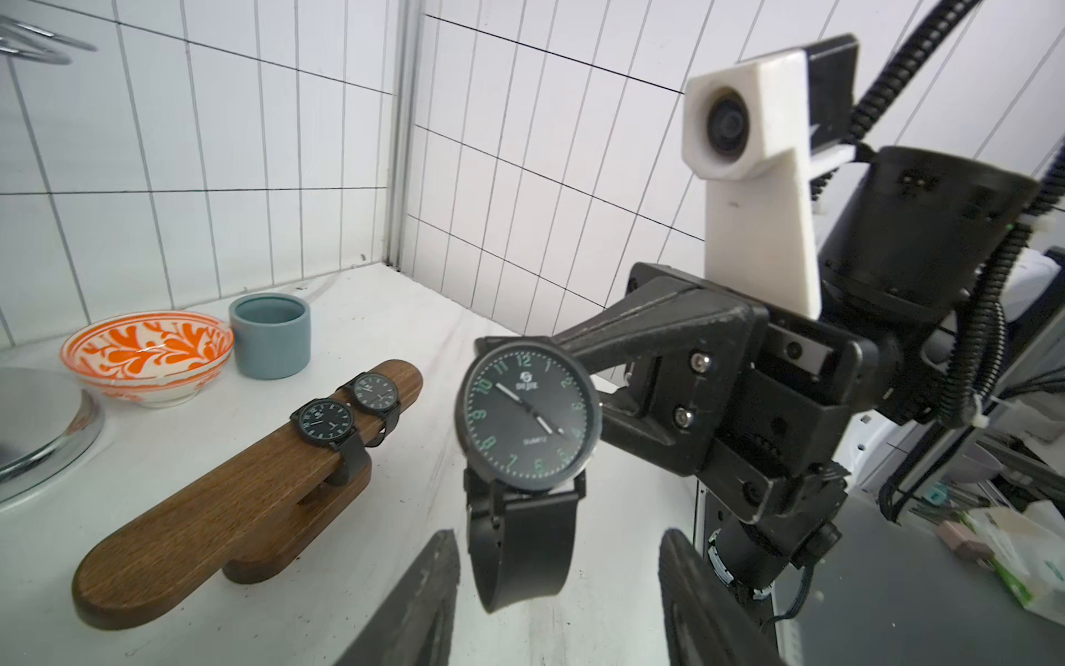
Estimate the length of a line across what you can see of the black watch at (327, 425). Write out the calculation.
Actual size ≈ 6.2 cm
Edge pixels: (312, 399), (352, 469)
Apparent size = √((352 − 312)² + (469 − 399)²) = 81 px
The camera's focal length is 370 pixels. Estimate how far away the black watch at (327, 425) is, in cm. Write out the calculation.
Distance = focal length × actual size / apparent size = 370 × 6.2 / 81 = 28.3 cm
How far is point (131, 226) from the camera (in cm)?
45.0
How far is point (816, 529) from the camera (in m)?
0.321
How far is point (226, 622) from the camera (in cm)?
25.1
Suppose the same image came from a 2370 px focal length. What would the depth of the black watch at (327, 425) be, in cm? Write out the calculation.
Distance = focal length × actual size / apparent size = 2370 × 6.2 / 81 = 181.4 cm
